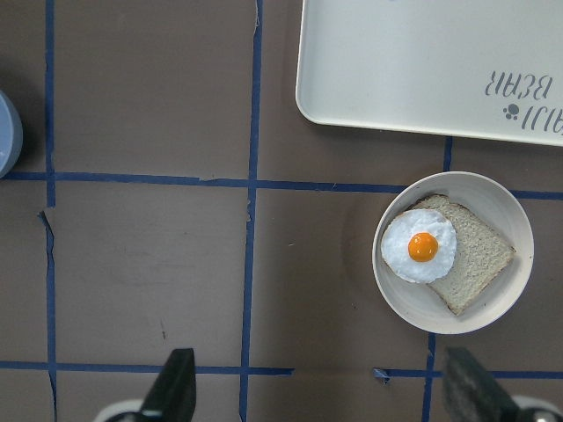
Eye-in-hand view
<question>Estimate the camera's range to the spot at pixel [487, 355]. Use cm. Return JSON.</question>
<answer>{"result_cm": 53.4}</answer>
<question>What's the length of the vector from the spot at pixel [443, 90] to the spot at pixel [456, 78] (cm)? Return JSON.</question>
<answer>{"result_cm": 2.1}</answer>
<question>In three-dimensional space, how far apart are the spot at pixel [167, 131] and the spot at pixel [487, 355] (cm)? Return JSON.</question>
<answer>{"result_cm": 50.0}</answer>
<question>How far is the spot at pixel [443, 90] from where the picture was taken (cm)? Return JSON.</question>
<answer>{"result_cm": 49.7}</answer>
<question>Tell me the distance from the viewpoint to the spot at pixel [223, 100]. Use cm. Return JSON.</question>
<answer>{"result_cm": 48.9}</answer>
